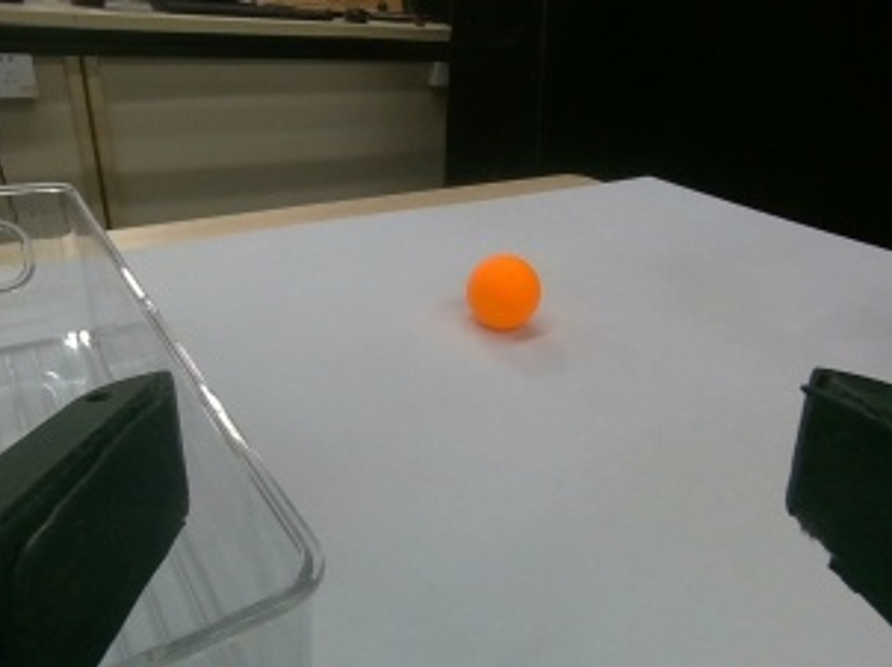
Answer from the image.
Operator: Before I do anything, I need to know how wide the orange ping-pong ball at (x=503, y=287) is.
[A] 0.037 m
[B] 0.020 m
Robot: A
